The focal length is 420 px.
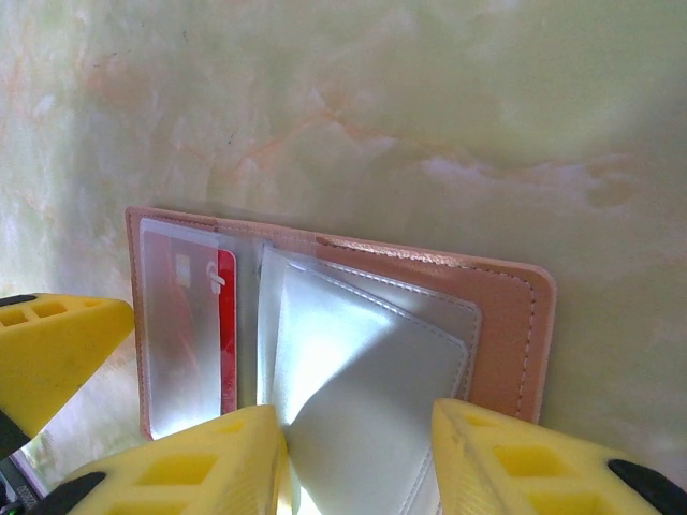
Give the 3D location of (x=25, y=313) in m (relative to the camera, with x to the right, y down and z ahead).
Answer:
(-0.122, 0.021, 0.157)

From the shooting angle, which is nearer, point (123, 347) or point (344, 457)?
point (344, 457)

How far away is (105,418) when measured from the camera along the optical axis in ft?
0.749

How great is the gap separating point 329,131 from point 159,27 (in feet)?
0.297

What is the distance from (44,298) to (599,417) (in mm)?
195

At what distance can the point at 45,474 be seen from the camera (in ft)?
1.024

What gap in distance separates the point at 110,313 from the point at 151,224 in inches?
1.89

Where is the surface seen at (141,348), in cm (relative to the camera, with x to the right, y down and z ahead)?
(-8.8, 3.9, 17.8)

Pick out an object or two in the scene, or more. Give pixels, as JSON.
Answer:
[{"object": "clear pocket", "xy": [354, 376]}]

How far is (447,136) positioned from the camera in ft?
0.304

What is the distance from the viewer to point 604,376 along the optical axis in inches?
3.14

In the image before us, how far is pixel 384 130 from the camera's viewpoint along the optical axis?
102mm

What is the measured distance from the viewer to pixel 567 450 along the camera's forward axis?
0.220ft

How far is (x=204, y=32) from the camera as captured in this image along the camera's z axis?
137mm

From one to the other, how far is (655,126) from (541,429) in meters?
0.056

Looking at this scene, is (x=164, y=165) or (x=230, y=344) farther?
(x=164, y=165)

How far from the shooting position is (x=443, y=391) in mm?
94

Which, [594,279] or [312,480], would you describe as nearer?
[594,279]
